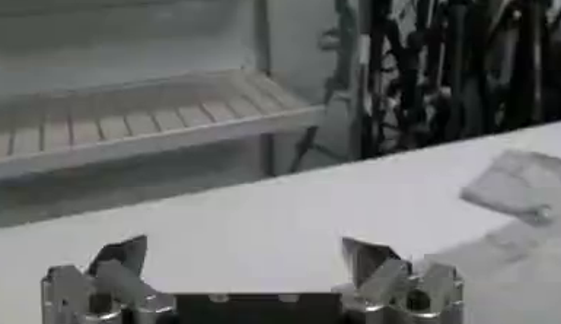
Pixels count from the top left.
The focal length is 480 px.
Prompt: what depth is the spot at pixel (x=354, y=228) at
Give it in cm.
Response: 54.0 centimetres or so.

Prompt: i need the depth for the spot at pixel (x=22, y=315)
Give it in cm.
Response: Looks like 39.9 centimetres.

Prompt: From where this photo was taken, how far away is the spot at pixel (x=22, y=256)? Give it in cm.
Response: Roughly 47.3 centimetres from the viewpoint.

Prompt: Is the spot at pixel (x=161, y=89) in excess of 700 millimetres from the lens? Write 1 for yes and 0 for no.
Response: 1

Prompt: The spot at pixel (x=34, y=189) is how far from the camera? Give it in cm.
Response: Estimated at 118.5 centimetres.

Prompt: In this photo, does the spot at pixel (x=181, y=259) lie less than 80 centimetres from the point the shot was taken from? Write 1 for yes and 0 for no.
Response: 1

